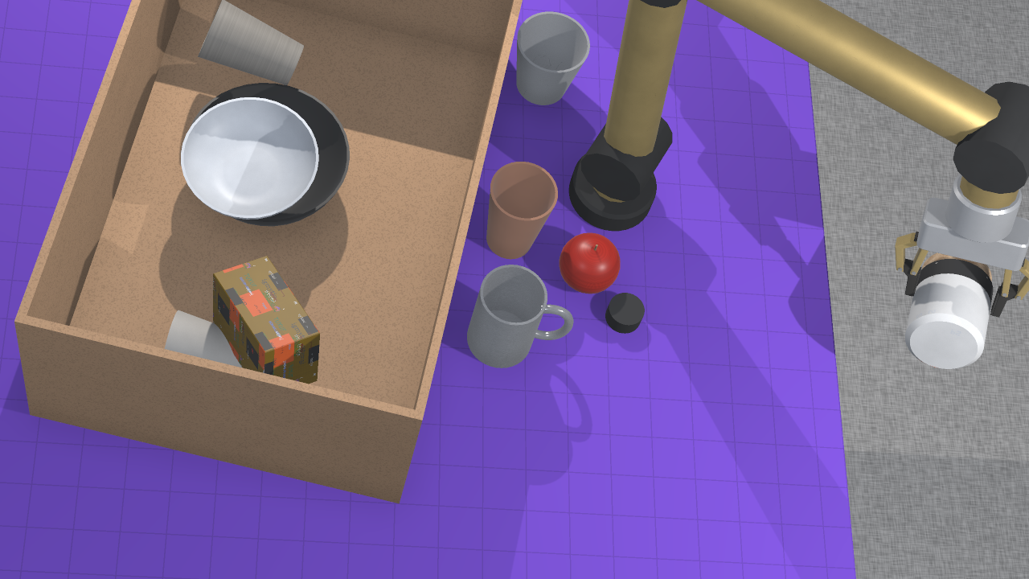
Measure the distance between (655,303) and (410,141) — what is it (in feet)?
1.132

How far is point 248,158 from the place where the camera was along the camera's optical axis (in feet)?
6.951

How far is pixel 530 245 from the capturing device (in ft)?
7.126

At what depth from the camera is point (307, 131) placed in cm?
210.6

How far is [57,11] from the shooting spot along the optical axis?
2248 mm

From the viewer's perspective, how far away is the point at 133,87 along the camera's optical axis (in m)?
2.090

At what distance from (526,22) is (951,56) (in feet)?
5.022

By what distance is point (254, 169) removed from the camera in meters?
2.114

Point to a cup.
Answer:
(522, 200)

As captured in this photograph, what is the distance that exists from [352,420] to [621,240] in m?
0.491

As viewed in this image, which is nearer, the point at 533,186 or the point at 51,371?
the point at 51,371

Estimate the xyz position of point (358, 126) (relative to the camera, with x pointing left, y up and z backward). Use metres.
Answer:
(0.183, 0.191, -2.235)

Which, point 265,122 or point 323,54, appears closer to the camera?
point 265,122

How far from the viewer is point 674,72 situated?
2.346 metres

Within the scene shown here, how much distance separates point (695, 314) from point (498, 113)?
340 mm

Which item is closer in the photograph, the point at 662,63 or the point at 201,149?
the point at 662,63

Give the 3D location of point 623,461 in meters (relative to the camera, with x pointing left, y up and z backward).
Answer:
(-0.119, -0.189, -2.091)

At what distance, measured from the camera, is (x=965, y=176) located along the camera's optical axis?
191.2 cm

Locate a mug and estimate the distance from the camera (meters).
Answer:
(511, 304), 2.134 meters
